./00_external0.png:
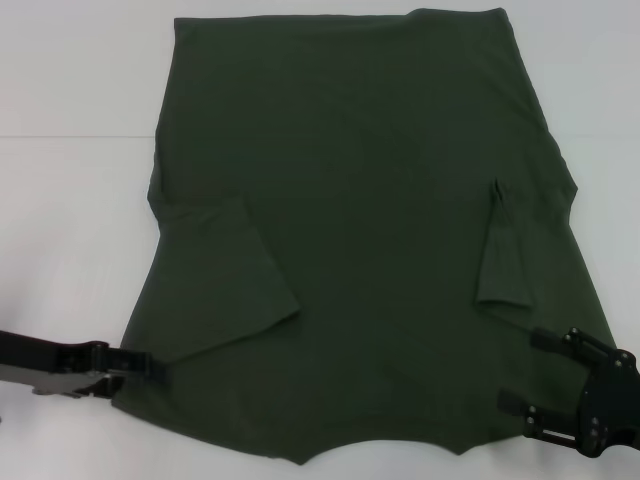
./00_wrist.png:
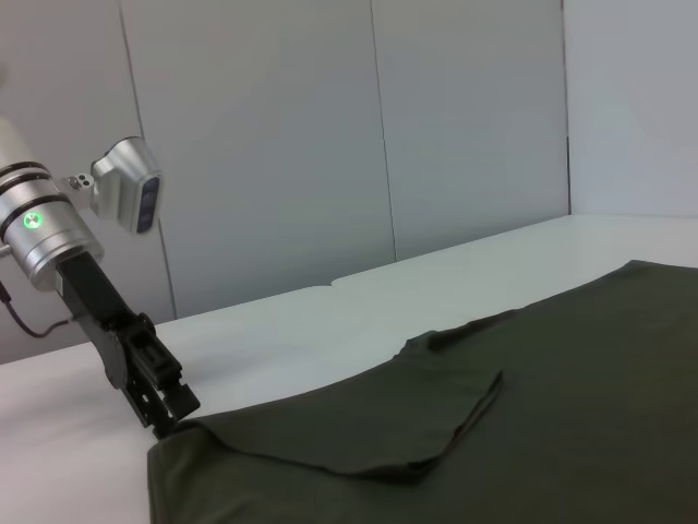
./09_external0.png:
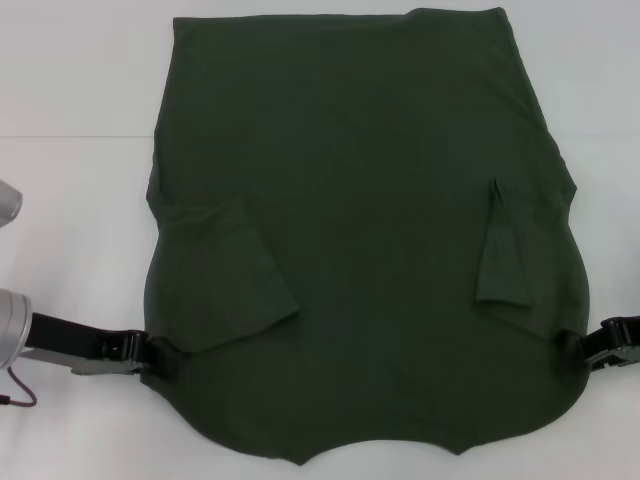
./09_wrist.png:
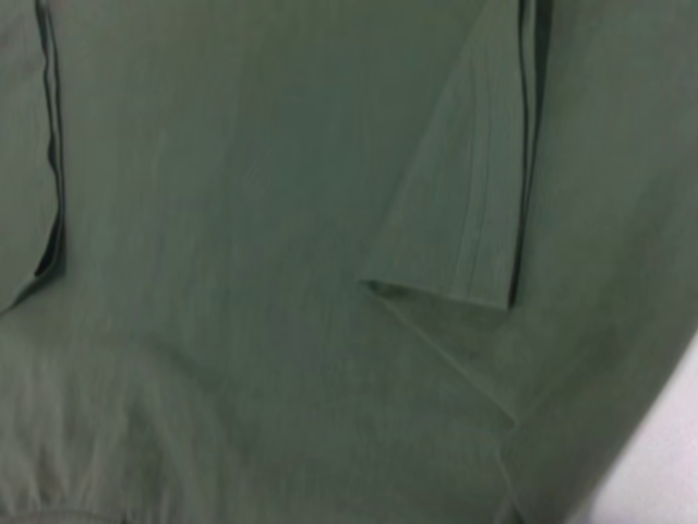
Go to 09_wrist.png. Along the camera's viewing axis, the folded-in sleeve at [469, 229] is 230 mm out.
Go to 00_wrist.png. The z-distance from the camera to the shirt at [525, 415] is 480 mm.
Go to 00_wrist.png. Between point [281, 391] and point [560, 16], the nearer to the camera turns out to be point [281, 391].
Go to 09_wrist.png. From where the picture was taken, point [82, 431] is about 320 mm away.
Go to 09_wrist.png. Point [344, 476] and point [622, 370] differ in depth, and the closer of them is point [622, 370].
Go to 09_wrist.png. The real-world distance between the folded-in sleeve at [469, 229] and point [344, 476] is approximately 101 mm.
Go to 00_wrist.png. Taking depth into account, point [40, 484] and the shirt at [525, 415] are 355 mm apart.
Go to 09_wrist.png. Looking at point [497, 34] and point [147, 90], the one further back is point [147, 90].
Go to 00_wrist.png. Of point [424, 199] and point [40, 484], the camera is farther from point [424, 199].
